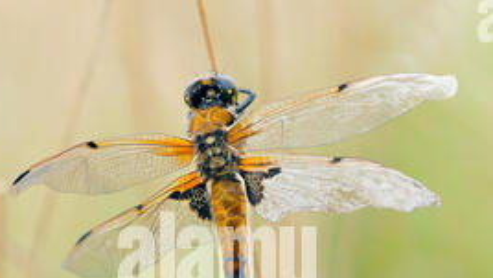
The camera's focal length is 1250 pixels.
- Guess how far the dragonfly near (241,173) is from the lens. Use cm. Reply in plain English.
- Around 20.9 centimeters.
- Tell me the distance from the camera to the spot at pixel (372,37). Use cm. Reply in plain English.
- It's about 27.2 centimeters away.
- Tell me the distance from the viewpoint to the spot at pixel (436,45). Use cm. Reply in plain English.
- Roughly 25.2 centimeters from the viewpoint.
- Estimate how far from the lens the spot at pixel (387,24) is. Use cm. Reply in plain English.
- Roughly 27.3 centimeters.
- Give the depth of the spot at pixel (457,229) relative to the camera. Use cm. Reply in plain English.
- Approximately 26.1 centimeters.
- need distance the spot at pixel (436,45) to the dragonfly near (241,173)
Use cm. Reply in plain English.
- It comes to 6.5 centimeters.
